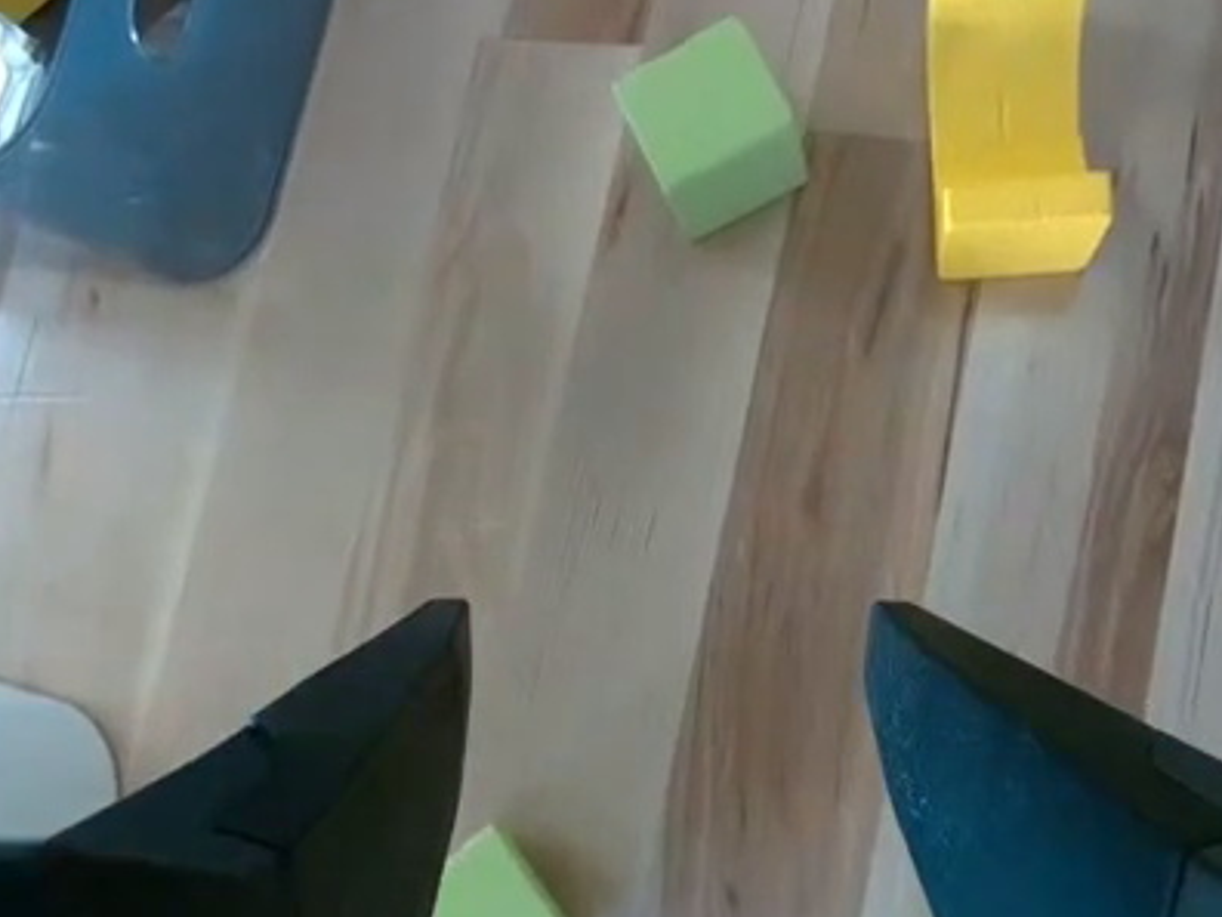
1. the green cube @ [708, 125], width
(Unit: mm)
32
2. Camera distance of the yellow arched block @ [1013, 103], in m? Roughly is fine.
0.21
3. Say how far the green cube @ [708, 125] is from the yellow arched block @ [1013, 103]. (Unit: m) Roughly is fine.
0.07
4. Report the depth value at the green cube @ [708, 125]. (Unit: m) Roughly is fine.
0.21
